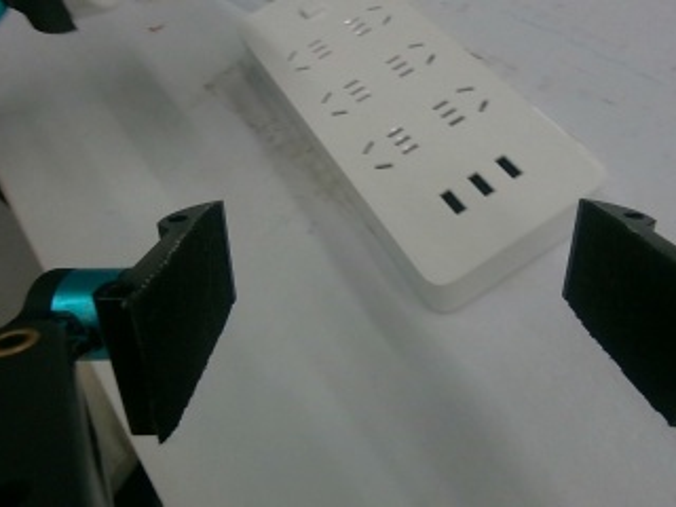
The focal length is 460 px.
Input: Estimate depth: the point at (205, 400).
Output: The point at (205, 400) is at a depth of 20.4 centimeters.
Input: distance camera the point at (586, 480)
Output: The point at (586, 480) sits 15.4 centimeters from the camera.
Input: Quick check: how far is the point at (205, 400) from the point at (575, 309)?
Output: Straight-line distance, the point at (205, 400) to the point at (575, 309): 15.9 centimeters.
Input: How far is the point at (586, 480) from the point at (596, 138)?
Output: The real-world distance between the point at (586, 480) and the point at (596, 138) is approximately 15.4 centimeters.
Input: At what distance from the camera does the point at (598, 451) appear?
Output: Looking through the camera, the point at (598, 451) is about 15.7 centimeters away.
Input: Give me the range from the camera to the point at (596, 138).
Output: In this image, the depth of the point at (596, 138) is roughly 21.6 centimeters.
